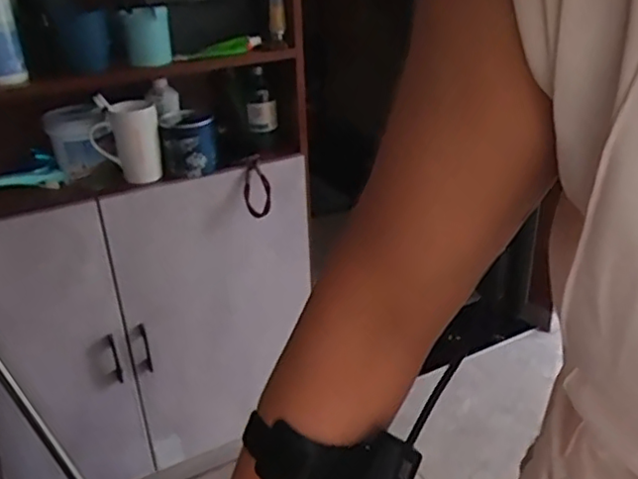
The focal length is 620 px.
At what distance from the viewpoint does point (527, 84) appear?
0.262 m

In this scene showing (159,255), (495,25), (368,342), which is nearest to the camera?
(495,25)

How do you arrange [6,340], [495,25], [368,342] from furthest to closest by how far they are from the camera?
[6,340], [368,342], [495,25]

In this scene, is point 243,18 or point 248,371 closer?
point 243,18

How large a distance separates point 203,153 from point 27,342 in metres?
0.489

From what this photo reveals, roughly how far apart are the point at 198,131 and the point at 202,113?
0.042m

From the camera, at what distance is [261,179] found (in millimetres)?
1285

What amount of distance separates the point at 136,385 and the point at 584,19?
1318 mm

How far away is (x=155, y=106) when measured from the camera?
49.26 inches

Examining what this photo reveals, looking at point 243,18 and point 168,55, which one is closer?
point 168,55

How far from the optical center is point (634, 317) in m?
0.241

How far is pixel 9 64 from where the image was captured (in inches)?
43.45

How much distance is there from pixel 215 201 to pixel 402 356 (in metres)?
0.938

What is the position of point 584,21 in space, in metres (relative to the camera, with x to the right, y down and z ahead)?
(0.096, -0.079, 0.226)

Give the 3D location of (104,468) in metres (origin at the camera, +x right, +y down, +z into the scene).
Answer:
(-0.482, 0.515, 1.404)

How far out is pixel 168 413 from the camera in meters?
1.489

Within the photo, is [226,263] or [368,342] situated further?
[226,263]

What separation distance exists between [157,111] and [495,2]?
3.586ft

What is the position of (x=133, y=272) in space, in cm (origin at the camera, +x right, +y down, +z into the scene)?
(-36.8, 6.6, 123.9)

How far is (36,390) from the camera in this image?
1.223 metres

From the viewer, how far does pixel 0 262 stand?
1.056 m

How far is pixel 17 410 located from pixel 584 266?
122.0 centimetres

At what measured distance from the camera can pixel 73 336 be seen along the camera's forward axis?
1222 millimetres
